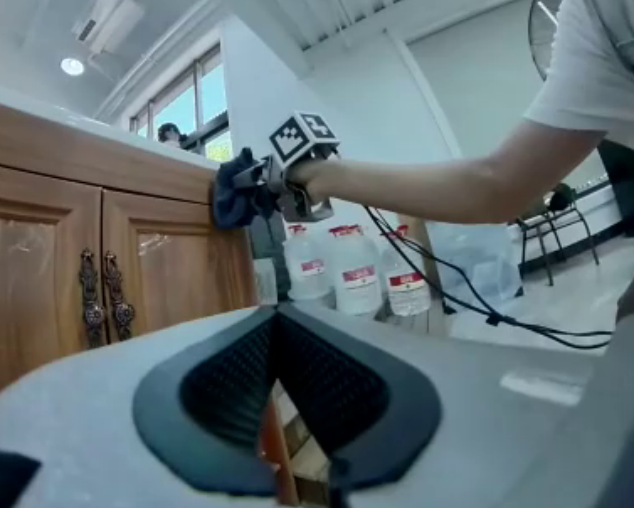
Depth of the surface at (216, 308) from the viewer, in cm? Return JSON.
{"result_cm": 40.4}
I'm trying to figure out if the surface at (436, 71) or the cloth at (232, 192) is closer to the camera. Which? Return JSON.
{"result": "cloth at (232, 192)"}
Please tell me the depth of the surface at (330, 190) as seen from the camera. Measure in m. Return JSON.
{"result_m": 0.354}
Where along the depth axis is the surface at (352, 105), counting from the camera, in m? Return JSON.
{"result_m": 2.389}
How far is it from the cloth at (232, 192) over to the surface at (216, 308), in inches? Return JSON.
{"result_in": 7.9}
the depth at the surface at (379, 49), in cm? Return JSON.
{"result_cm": 218.9}
